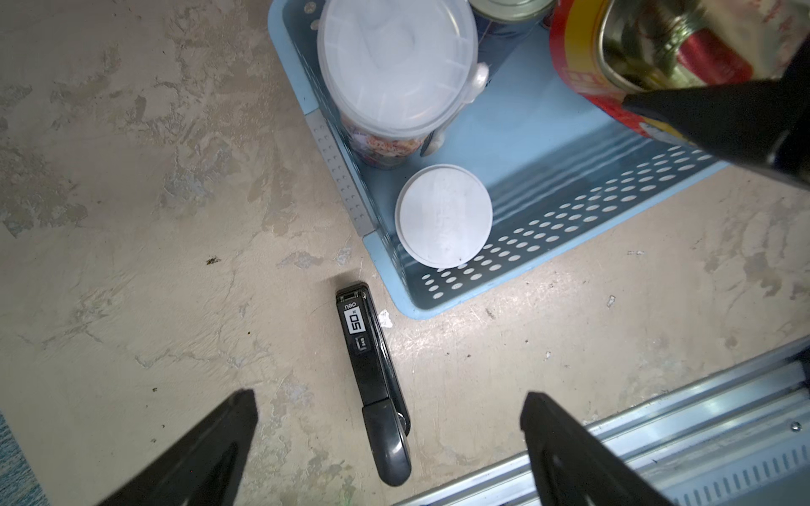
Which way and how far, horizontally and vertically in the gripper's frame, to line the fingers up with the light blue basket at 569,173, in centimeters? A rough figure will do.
16 centimeters right and 3 centimeters up.
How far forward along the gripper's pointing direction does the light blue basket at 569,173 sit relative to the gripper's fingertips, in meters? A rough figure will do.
0.20 meters.
